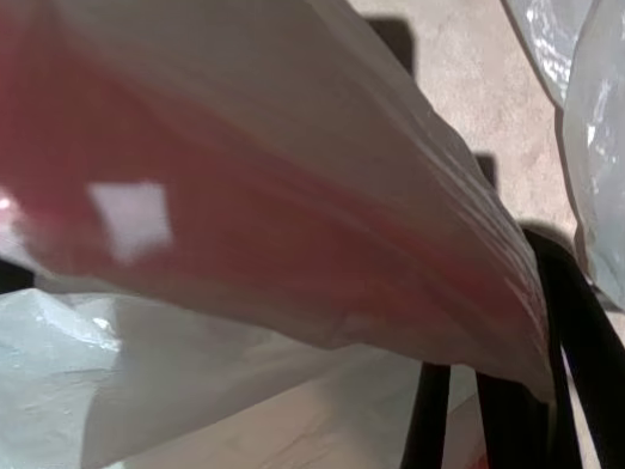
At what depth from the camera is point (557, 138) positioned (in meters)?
0.44

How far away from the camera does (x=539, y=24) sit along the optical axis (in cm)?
40.8

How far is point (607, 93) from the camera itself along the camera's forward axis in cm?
38.6

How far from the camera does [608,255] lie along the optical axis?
1.328 ft

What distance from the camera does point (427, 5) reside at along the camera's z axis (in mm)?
433

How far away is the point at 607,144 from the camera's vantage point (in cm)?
39.0
